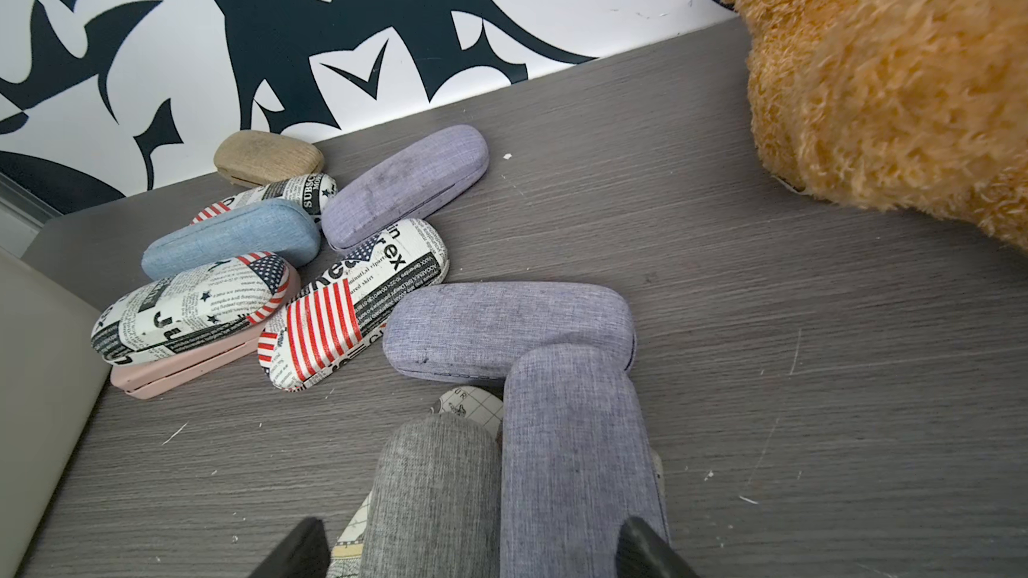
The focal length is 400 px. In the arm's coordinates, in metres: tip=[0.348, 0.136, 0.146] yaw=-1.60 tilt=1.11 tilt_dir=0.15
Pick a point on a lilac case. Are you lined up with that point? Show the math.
Lilac case: pixel (570, 504)
Spot straight below the gripper: (534, 560)
Offset right in the image ≈ 0.015 m
Offset up in the image ≈ 0.016 m
Image right, in the arm's axes = (cos(yaw), sin(yaw)) = (cos(-1.60), sin(-1.60)) = (-0.029, -1.000)
Image up, in the arm's axes = (-sin(yaw), cos(yaw)) = (1.000, -0.029)
Move = offset right × image right + offset up × image up = 0.015 × (-0.029, -1.000) + 0.016 × (1.000, -0.029) = (0.016, -0.015) m
Goal = tip + move = (0.348, 0.136) + (0.016, -0.015) = (0.364, 0.121) m
Length of the move = √(0.016² + (-0.015)²) = 0.022 m
Lined up (within 0.02 m)? 0.022 ≥ 0.02, so no
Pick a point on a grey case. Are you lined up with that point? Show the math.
Grey case: pixel (428, 541)
Spot straight below the gripper: (534, 560)
Offset right in the image ≈ -0.041 m
Offset up in the image ≈ 0.006 m
Image right, in the arm's axes = (cos(yaw), sin(yaw)) = (cos(-1.60), sin(-1.60)) = (-0.029, -1.000)
Image up, in the arm's axes = (-sin(yaw), cos(yaw)) = (1.000, -0.029)
Move = offset right × image right + offset up × image up = -0.041 × (-0.029, -1.000) + 0.006 × (1.000, -0.029) = (0.007, 0.041) m
Goal = tip + move = (0.348, 0.136) + (0.007, 0.041) = (0.355, 0.177) m
Length of the move = √(0.007² + 0.041²) = 0.042 m
Lined up (within 0.02 m)? 0.042 ≥ 0.02, so no
